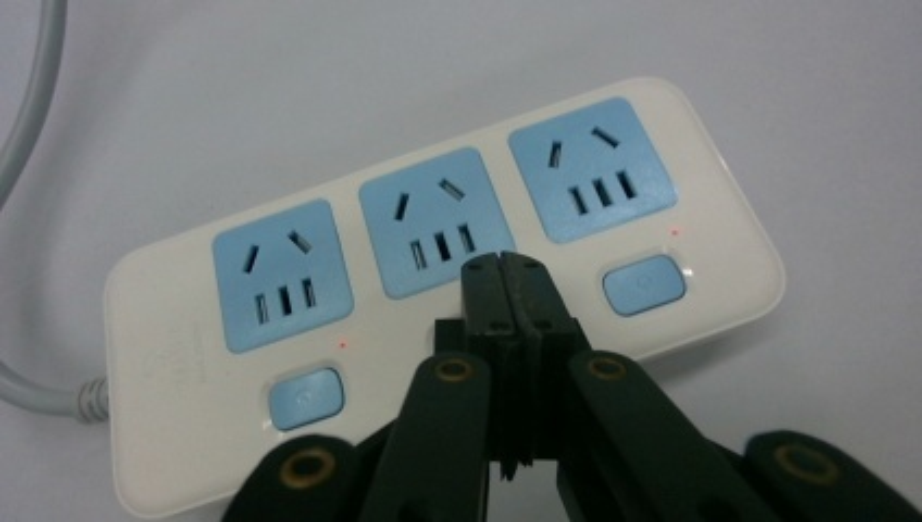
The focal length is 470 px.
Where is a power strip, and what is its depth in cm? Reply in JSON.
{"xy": [272, 309], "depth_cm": 11.8}
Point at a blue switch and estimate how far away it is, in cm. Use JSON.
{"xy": [644, 286], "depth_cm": 11.0}
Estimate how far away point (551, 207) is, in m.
0.12
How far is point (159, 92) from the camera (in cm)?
18.5
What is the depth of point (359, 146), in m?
0.17
